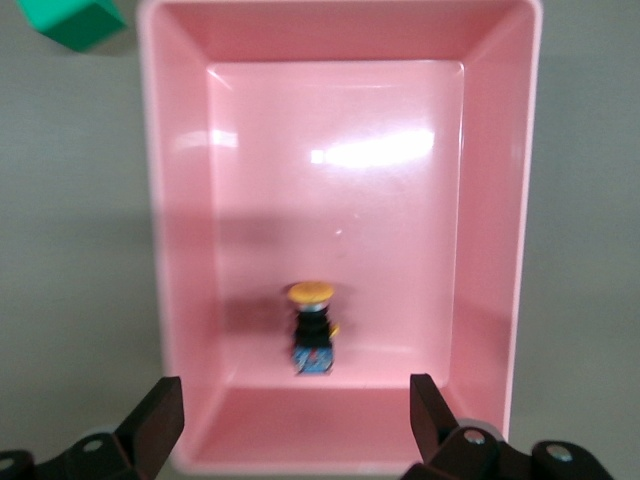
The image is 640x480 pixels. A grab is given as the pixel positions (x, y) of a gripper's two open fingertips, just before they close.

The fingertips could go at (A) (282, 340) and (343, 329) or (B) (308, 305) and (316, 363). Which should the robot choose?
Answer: A

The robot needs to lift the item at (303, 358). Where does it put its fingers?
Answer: [[283, 328], [344, 326]]

